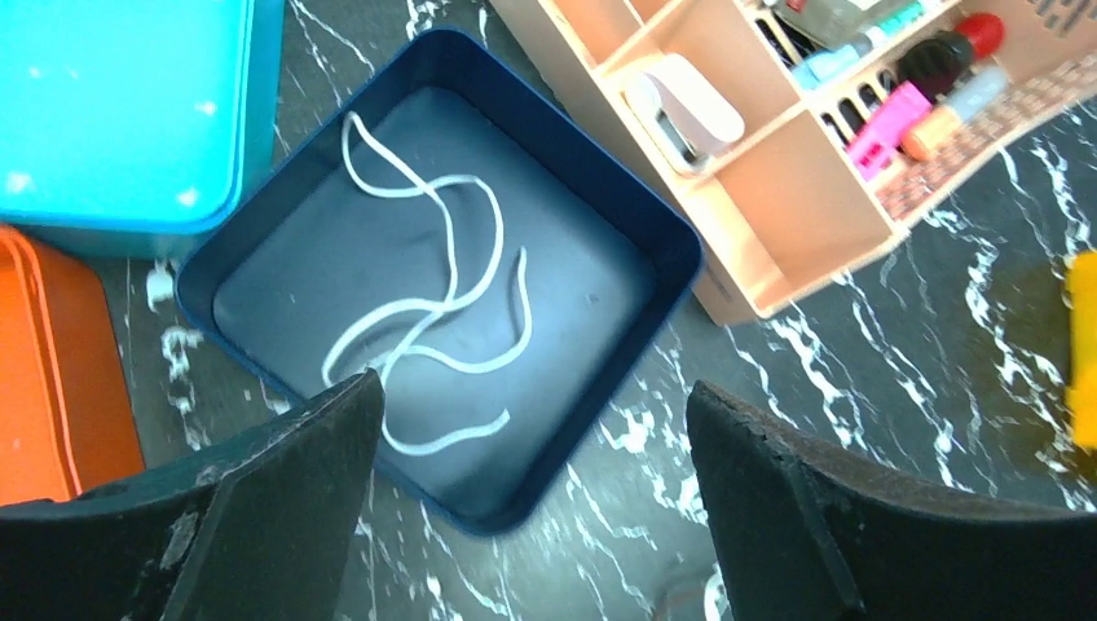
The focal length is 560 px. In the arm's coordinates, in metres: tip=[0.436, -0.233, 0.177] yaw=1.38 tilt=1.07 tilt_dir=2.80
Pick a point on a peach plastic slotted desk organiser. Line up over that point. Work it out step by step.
Peach plastic slotted desk organiser: at (793, 223)
Going straight down, the gripper lands at: (455, 399)
Gap right in the picture ≈ 0.190 m
Gap up in the picture ≈ 0.102 m
Picture right, in the arm's axes = (cos(yaw), sin(yaw)) = (cos(1.38), sin(1.38)) = (0.190, 0.982)
Picture up, in the arm's axes = (-sin(yaw), cos(yaw)) = (-0.982, 0.190)
Move = gap right * picture right + gap up * picture up = 0.190 * (0.190, 0.982) + 0.102 * (-0.982, 0.190) = (-0.064, 0.206) m
Target = tip + move = (0.436, -0.233) + (-0.064, 0.206) = (0.372, -0.027) m
Length of the move = sqrt((-0.064)^2 + 0.206^2) = 0.216 m
Lined up to begin with (within 0.02 m)? 0.216 >= 0.02, so no
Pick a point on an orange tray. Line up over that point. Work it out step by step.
Orange tray: at (70, 446)
Going straight down, the gripper lands at: (455, 399)
Gap right in the picture ≈ -0.151 m
Gap up in the picture ≈ -0.021 m
Picture right, in the arm's axes = (cos(yaw), sin(yaw)) = (cos(1.38), sin(1.38)) = (0.190, 0.982)
Picture up, in the arm's axes = (-sin(yaw), cos(yaw)) = (-0.982, 0.190)
Move = gap right * picture right + gap up * picture up = -0.151 * (0.190, 0.982) + (-0.021) * (-0.982, 0.190) = (-0.008, -0.152) m
Target = tip + move = (0.436, -0.233) + (-0.008, -0.152) = (0.428, -0.385) m
Length of the move = sqrt((-0.008)^2 + (-0.152)^2) = 0.152 m
Lined up to begin with (within 0.02 m)? 0.152 >= 0.02, so no
